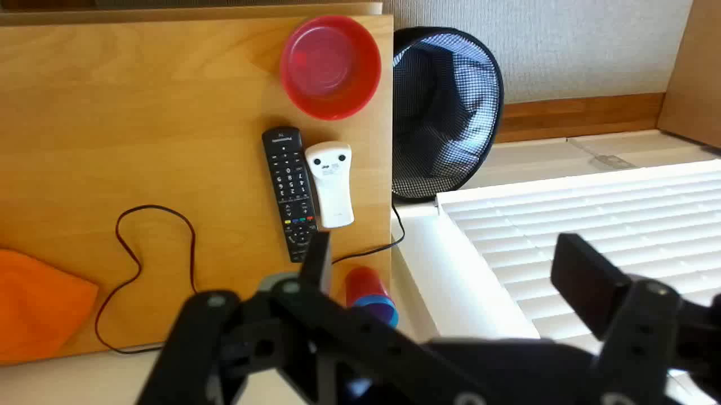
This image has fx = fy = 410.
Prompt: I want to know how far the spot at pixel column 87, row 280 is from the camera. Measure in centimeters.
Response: 60.1 cm.

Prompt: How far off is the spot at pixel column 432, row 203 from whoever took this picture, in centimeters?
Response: 103.1 cm.

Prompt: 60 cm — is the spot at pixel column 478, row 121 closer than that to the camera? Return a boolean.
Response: False

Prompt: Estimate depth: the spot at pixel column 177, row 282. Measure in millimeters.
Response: 633 mm.

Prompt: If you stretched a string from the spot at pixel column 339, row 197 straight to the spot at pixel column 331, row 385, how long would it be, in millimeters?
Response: 499 mm.

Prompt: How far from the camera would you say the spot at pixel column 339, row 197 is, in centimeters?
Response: 59.4 cm.

